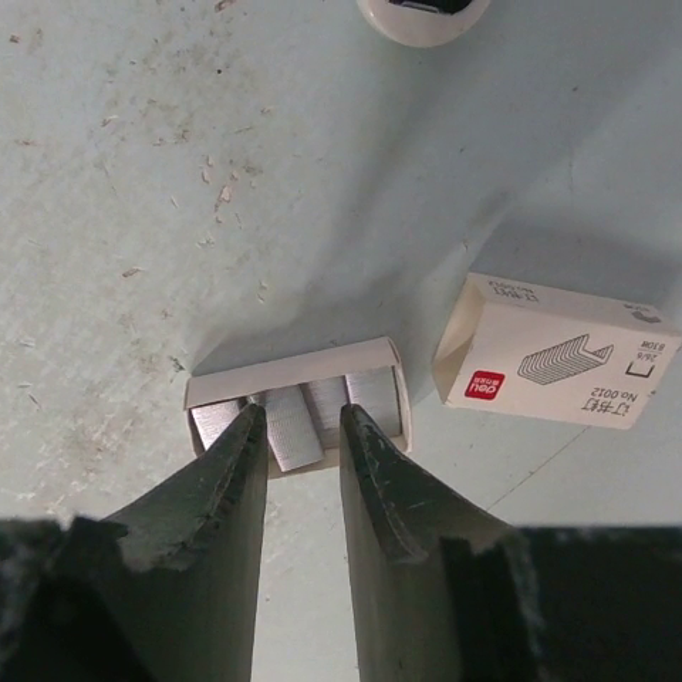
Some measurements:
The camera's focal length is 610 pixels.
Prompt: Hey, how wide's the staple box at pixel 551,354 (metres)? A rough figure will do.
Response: around 0.03 m

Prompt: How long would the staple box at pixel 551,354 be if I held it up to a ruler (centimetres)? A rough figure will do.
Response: around 6 cm

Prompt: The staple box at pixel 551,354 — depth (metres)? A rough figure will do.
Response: around 0.15 m

